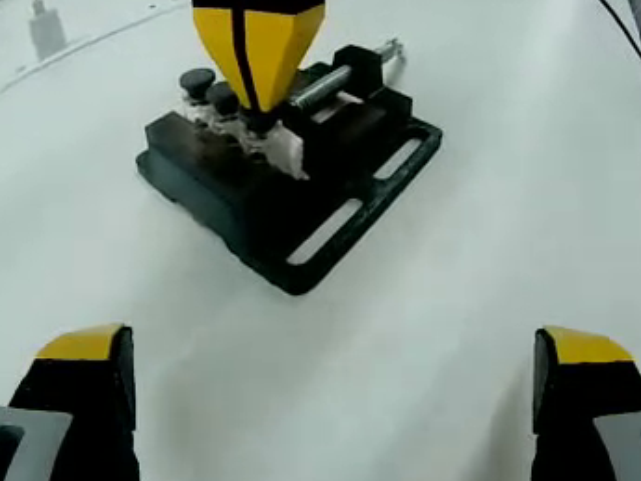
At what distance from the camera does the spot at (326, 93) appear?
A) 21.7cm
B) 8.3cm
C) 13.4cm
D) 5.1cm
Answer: A
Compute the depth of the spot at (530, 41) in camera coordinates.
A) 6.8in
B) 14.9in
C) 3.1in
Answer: B
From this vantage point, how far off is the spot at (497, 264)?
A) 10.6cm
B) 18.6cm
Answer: B
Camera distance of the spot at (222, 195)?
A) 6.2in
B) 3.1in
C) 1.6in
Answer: A
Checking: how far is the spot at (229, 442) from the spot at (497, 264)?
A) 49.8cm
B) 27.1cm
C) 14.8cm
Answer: C
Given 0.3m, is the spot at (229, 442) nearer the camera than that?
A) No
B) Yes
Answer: B
